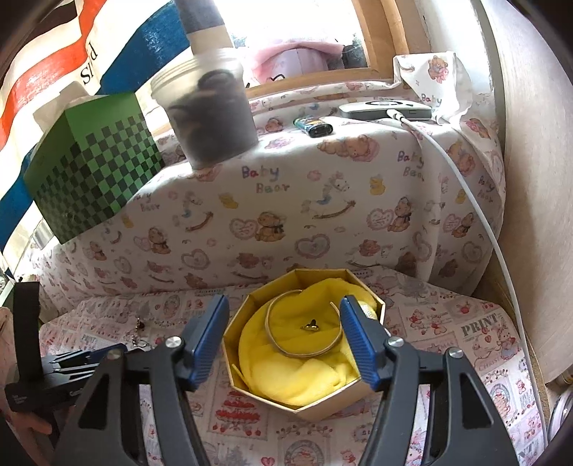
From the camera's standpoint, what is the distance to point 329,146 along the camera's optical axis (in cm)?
15.7

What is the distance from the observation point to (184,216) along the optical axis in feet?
0.667

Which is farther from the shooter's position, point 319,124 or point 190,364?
point 319,124

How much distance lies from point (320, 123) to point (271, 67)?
0.209 metres

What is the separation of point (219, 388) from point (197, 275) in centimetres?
14.0

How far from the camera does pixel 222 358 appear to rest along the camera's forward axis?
0.185 metres

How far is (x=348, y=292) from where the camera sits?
160 mm

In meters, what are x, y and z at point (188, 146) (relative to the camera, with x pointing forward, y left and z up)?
(0.179, 0.091, 0.090)

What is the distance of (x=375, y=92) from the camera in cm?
21.1

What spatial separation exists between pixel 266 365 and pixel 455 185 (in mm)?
237

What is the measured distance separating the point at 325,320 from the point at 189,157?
0.647 ft

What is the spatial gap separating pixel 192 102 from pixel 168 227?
129 millimetres

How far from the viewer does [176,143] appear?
10.07 inches

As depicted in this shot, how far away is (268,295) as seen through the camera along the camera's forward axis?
19.8 centimetres

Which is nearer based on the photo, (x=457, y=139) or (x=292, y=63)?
(x=457, y=139)

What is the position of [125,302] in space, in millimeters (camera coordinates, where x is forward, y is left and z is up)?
(277, 258, -98)

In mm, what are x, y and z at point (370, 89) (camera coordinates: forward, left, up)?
(211, -106, 191)

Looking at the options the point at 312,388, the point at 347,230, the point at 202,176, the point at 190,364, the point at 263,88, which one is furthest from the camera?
the point at 263,88

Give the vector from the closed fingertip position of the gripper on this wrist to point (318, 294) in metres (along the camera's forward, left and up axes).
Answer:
(0.051, -0.027, -0.008)

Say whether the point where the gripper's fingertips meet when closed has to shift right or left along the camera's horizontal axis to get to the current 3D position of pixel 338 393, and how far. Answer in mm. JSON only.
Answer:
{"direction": "right", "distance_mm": 28}

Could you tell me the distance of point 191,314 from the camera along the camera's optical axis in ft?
0.775

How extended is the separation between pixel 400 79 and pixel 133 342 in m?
0.491

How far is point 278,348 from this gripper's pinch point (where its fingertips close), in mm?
60

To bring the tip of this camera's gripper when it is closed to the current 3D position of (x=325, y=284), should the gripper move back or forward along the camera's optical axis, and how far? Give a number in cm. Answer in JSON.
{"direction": "forward", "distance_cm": 5.0}

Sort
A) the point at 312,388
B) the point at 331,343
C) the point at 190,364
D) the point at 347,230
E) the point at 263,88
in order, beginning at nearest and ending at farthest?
the point at 190,364 → the point at 312,388 → the point at 331,343 → the point at 347,230 → the point at 263,88

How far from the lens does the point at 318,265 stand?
24.0cm

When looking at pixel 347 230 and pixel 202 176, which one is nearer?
pixel 202 176
